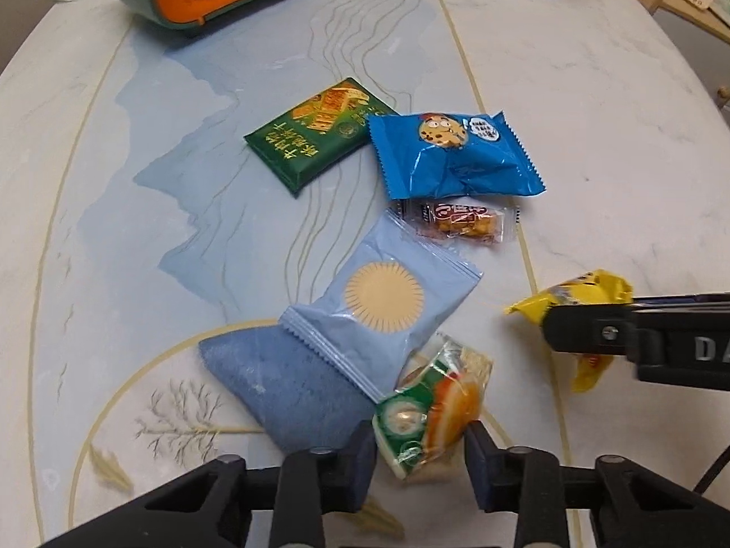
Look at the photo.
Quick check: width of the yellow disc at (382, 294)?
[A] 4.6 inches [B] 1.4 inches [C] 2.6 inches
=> B
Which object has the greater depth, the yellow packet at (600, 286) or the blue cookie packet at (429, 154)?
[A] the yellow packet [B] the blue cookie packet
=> B
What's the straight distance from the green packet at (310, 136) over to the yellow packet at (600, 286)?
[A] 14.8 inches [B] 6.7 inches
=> B
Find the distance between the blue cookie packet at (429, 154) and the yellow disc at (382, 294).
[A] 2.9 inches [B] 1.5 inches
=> A
